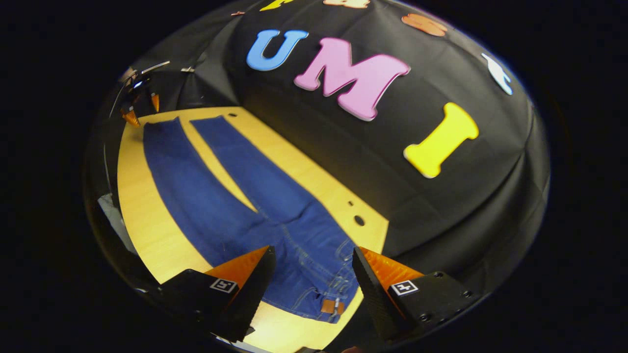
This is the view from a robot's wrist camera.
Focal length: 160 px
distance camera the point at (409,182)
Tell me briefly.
The point at (409,182) sits about 49.5 cm away.
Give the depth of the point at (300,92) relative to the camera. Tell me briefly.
Around 50.6 cm.
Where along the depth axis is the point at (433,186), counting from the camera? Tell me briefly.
Roughly 45.0 cm.
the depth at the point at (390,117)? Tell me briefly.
Maybe 41.6 cm.
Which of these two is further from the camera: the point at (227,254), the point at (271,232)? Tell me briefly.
That would be the point at (271,232).
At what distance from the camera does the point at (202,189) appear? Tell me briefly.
Somewhere near 32.3 cm.
